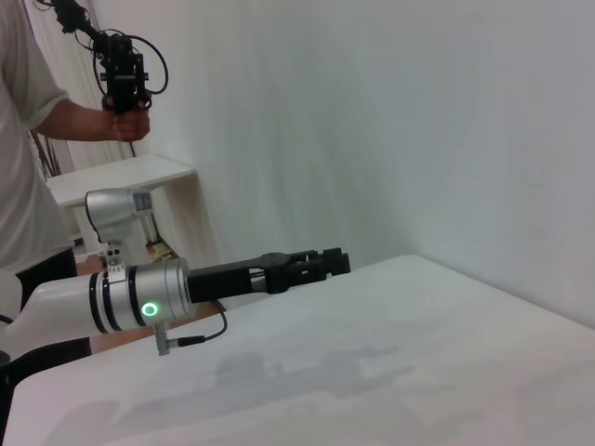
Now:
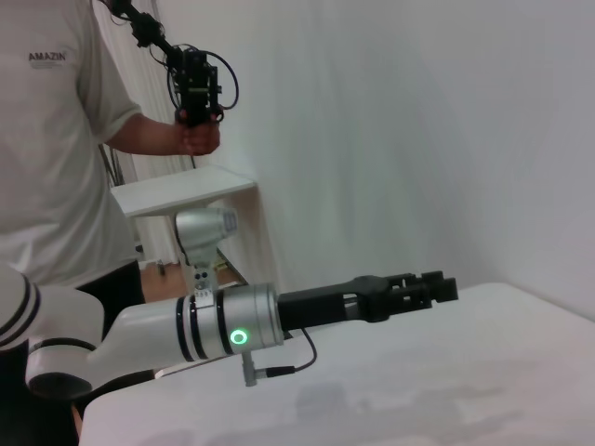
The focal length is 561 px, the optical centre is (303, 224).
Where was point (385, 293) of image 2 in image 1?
[284, 267]
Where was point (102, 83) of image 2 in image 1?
[28, 70]
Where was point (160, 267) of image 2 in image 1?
[102, 259]
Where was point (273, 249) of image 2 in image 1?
[214, 235]
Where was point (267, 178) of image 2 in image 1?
[205, 165]
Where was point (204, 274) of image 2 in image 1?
[117, 251]
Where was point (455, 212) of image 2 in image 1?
[371, 193]
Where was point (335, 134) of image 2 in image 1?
[265, 121]
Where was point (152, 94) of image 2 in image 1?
[89, 80]
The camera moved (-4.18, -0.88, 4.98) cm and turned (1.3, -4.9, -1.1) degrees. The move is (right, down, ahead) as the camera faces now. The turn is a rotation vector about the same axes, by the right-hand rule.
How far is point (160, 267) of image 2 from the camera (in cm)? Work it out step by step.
Same point in image 1: (102, 259)
Lens distortion: small
With the camera's turn undone = (102, 259) rotated by (-1.3, 4.9, 1.1) degrees = (154, 267)
Parallax in x = 154 - 160 = -6 px, too small to triangulate
Estimated depth ~ 349.0 cm
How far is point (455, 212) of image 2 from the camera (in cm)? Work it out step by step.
Same point in image 1: (371, 193)
Lens distortion: small
With the camera's turn undone = (371, 193) rotated by (-1.3, 4.9, 1.1) degrees = (421, 207)
Parallax in x = 421 - 455 = -34 px
Pixels from centre = 421 - 303 = 118 px
Depth = (focal length * move right - pixels from centre * move ahead) / parallax = (561 * (-4.18) - 118 * 4.98) / (-34) = (-2344.98 - 587.64) / (-34) = -2932.62 / (-34) = 86.3 cm
